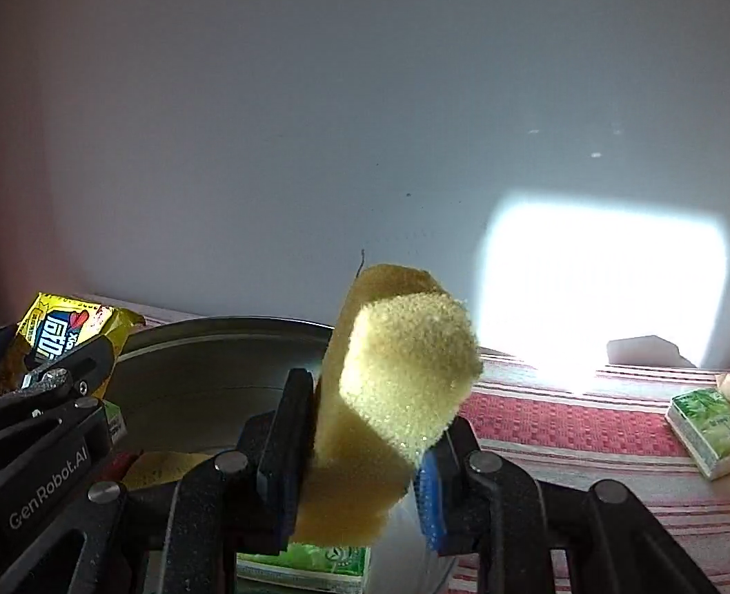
(1) What distance is the surface at (178, 443) from the camera at?
A. 0.26 m
B. 0.54 m
Solution: A
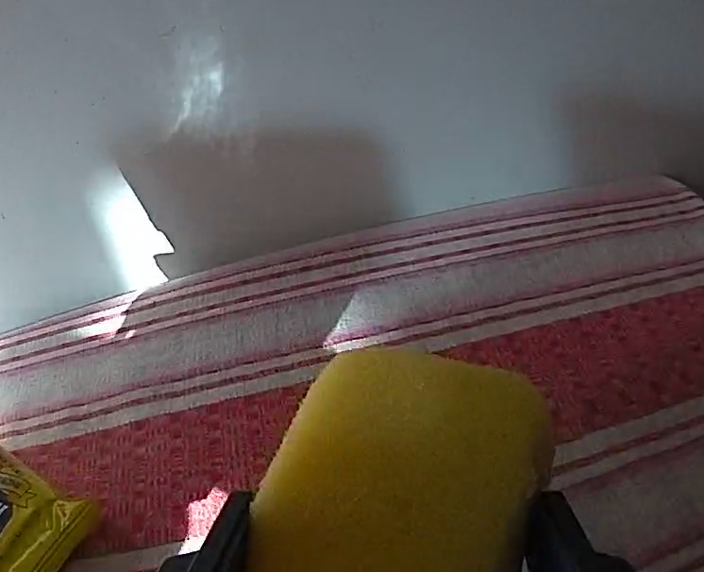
(2) What distance is the surface at (598, 517) from the camera at?
A. 0.14 m
B. 0.03 m
C. 0.07 m
Solution: A
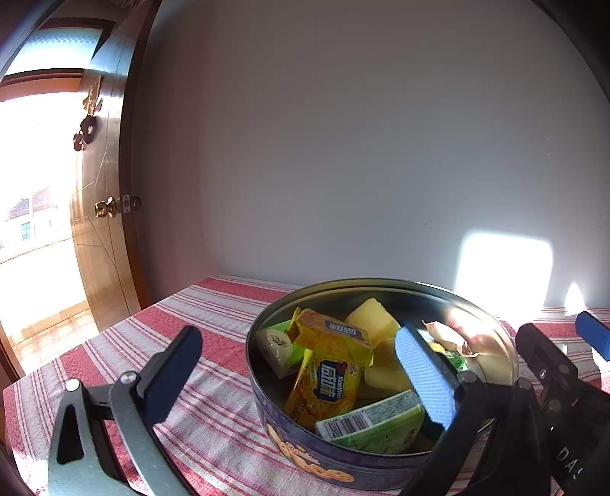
(3) What distance is the surface at (394, 129) from the camera at?
A. 1.20 m
B. 0.33 m
C. 0.51 m
D. 0.78 m
Solution: B
